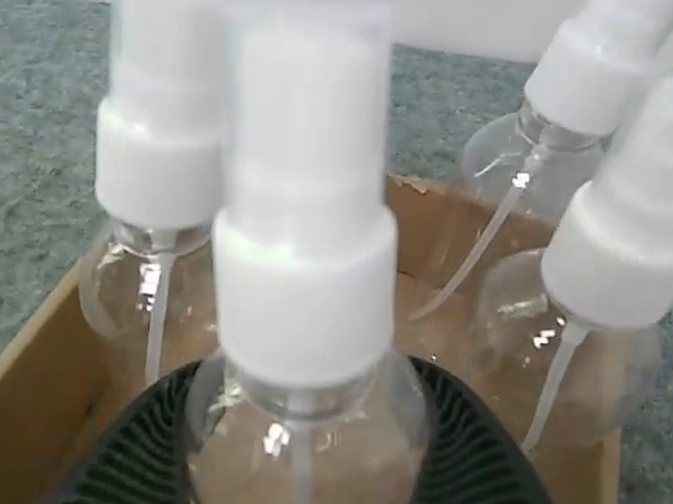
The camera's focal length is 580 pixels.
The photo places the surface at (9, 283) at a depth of 22.6 cm.
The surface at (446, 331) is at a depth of 22.0 cm.
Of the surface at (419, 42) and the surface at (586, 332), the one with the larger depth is the surface at (419, 42).
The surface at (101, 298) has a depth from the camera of 12.2 cm.
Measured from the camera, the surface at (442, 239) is 21.7 cm away.
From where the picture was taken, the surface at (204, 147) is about 9.6 cm away.
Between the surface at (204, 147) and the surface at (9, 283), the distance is 16.9 cm.
